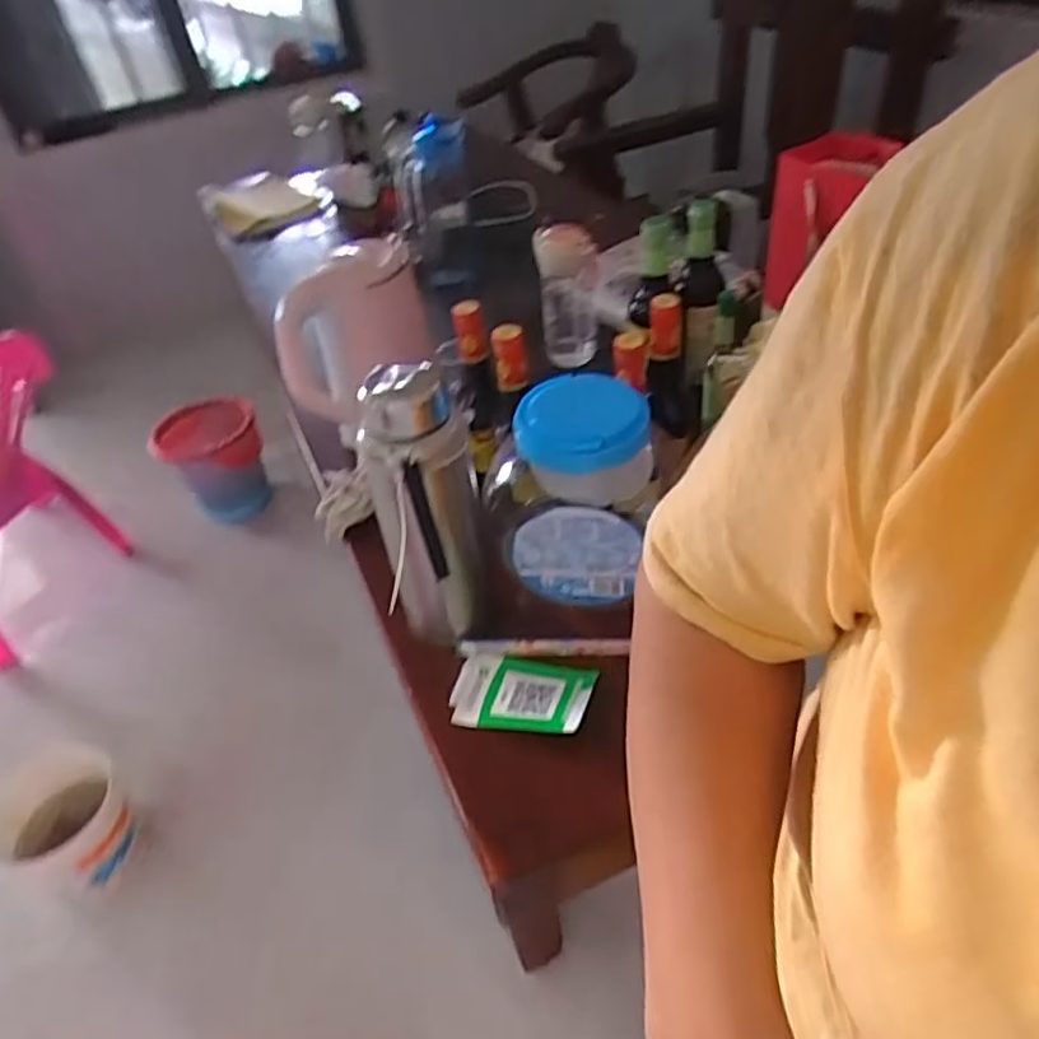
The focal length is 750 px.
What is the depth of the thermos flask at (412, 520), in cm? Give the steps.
Endpoints: (401, 364), (445, 645)
Actual span ≈ 24.9 cm
Span in the image = √((445 − 401)² + (645 − 364)²) = 284 px
Distance = focal length × actual span / span in the image = 750 × 24.9 / 284 = 65.8 cm
